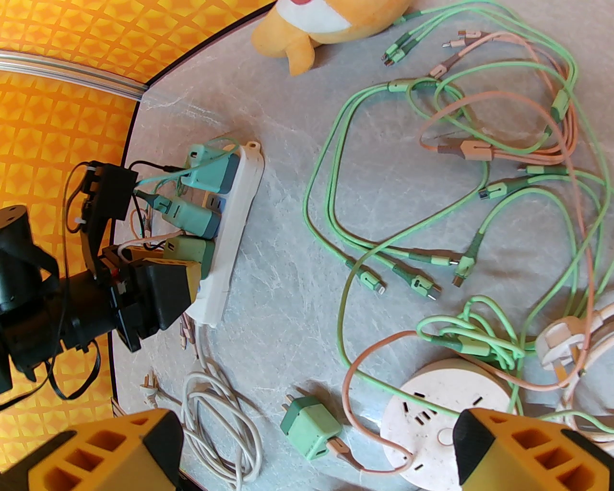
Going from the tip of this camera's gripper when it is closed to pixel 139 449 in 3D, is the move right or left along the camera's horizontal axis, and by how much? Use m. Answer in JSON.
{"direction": "left", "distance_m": 0.046}

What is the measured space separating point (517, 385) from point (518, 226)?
105 mm

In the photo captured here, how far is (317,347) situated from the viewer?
273 mm

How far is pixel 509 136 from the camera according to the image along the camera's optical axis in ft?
0.61

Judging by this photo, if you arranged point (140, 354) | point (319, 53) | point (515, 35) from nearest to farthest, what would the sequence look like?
point (515, 35), point (319, 53), point (140, 354)

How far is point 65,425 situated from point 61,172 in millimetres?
569

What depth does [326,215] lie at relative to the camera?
0.27 m

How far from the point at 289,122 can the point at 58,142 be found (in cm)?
54.4

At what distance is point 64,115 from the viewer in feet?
1.53

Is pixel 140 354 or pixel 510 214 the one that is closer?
pixel 510 214

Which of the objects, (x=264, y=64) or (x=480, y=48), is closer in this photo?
(x=480, y=48)

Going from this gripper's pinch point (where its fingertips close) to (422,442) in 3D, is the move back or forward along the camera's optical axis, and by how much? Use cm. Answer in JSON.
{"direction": "forward", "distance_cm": 9.4}

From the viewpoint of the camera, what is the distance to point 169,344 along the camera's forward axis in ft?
1.38

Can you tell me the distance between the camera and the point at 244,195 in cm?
31.2

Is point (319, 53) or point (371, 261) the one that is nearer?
point (371, 261)

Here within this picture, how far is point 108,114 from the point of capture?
558 mm

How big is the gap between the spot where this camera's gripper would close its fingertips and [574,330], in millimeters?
158

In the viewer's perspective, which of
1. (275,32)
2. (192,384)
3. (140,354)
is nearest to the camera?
(275,32)

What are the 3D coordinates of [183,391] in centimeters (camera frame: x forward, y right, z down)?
(36.6, -15.9, 16.5)

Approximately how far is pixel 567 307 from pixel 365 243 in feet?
0.54

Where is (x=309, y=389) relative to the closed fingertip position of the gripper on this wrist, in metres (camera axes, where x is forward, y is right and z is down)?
(0.186, -0.001, 0.066)

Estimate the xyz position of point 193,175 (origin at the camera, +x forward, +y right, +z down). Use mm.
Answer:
(272, -104, -78)

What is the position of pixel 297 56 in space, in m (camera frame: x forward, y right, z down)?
(0.254, -0.010, -0.192)

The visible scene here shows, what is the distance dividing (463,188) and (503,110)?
0.07 m

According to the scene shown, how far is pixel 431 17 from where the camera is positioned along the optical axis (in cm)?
21.5

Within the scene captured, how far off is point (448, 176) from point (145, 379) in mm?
507

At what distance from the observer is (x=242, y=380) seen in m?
0.33
